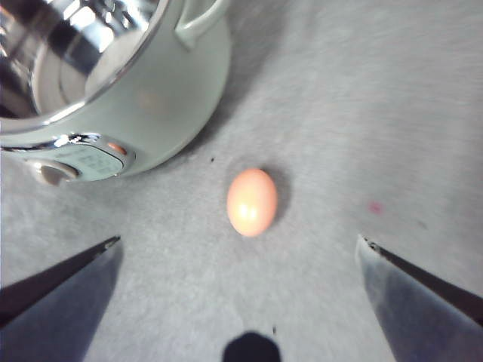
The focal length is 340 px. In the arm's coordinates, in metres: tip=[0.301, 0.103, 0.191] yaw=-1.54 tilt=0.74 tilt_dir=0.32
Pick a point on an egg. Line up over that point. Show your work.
Egg: at (252, 200)
Going straight down, the gripper lands at: (297, 274)
Offset right in the image ≈ -0.030 m
Offset up in the image ≈ 0.057 m
Image right, in the arm's axes = (cos(yaw), sin(yaw)) = (cos(-1.54), sin(-1.54)) = (0.031, -1.000)
Image up, in the arm's axes = (-sin(yaw), cos(yaw)) = (1.000, 0.031)
Move = offset right × image right + offset up × image up = -0.030 × (0.031, -1.000) + 0.057 × (1.000, 0.031) = (0.056, 0.032) m
Target = tip + move = (0.301, 0.103) + (0.056, 0.032) = (0.357, 0.135) m
Length of the move = √(0.056² + 0.032²) = 0.064 m
Lined up before moving (within 0.02 m)? 0.064 ≥ 0.02, so no
